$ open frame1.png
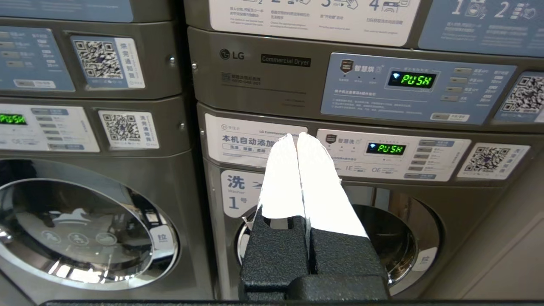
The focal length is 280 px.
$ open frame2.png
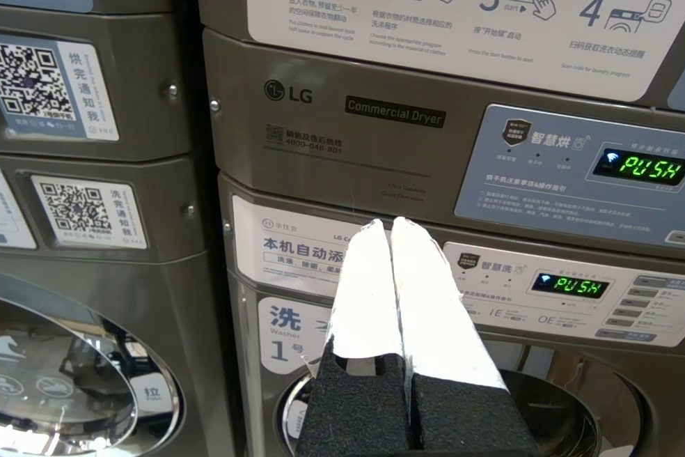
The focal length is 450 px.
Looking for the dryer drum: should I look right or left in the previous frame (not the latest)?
left

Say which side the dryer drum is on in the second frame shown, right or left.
left

